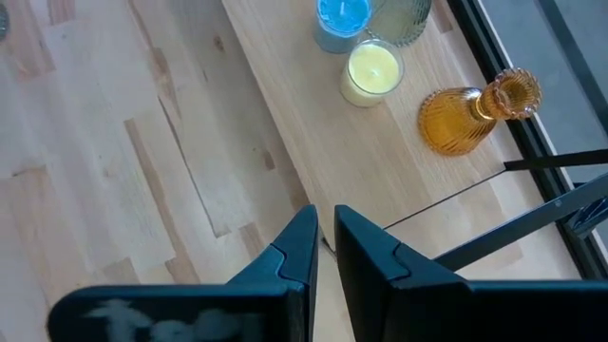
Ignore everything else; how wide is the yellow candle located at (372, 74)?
4.9 centimeters.
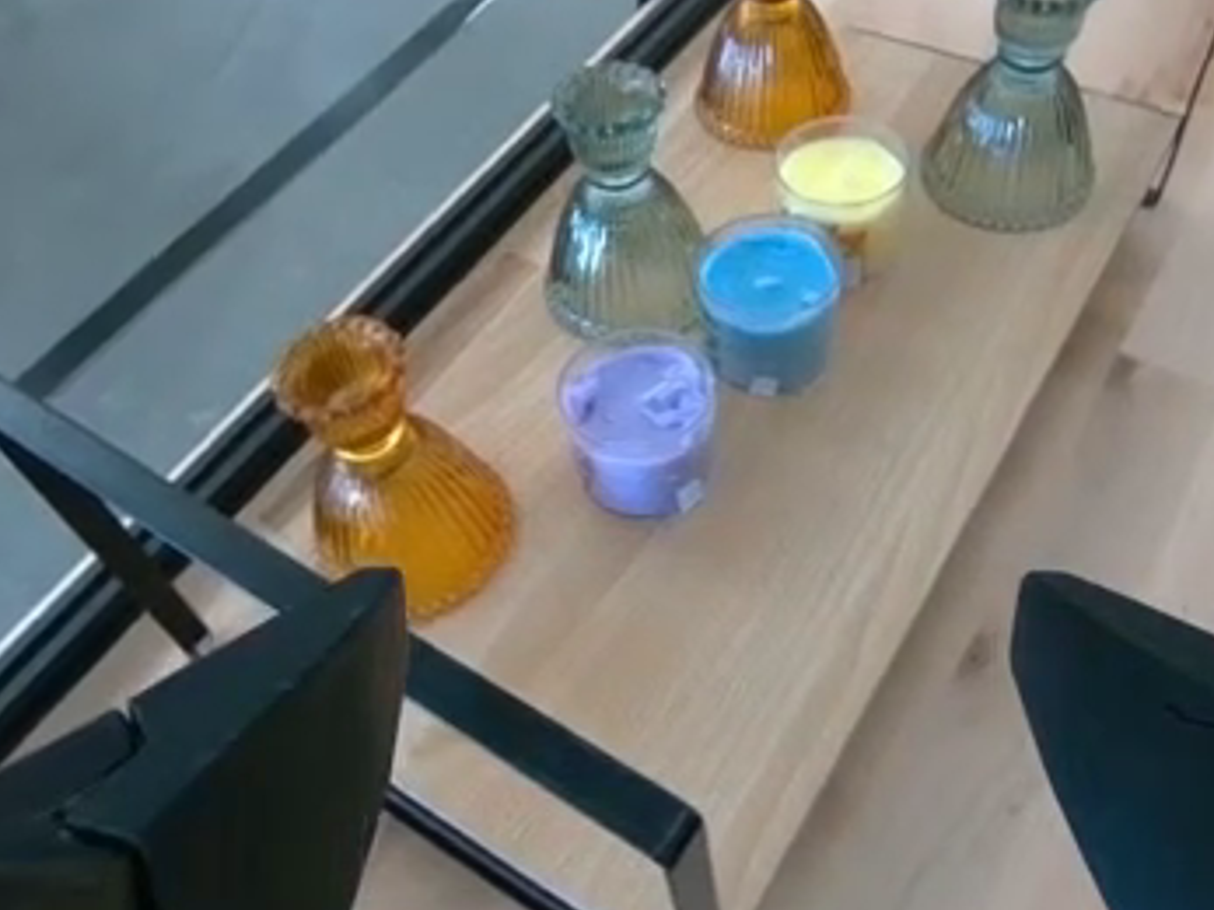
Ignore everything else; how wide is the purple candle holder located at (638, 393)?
4.7 centimeters.
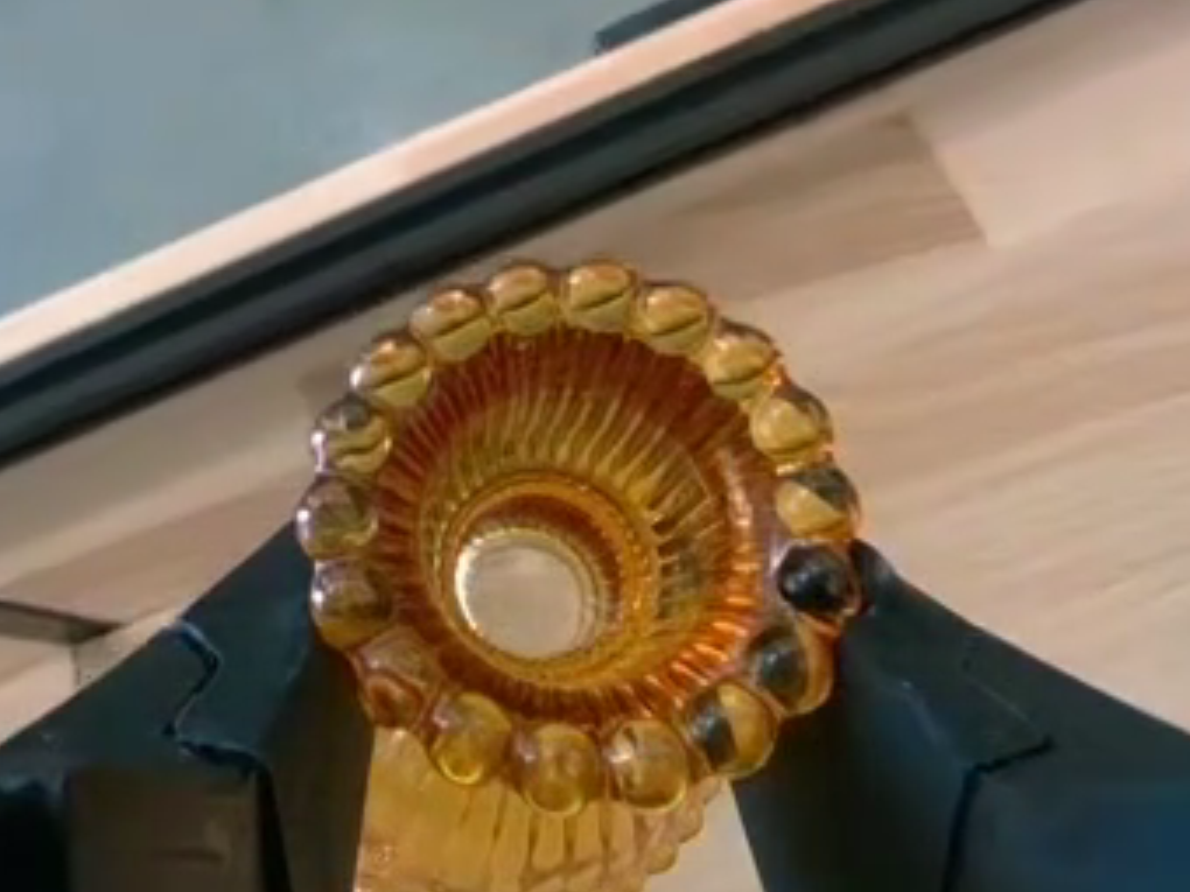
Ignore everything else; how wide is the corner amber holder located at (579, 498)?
3.7 centimeters.
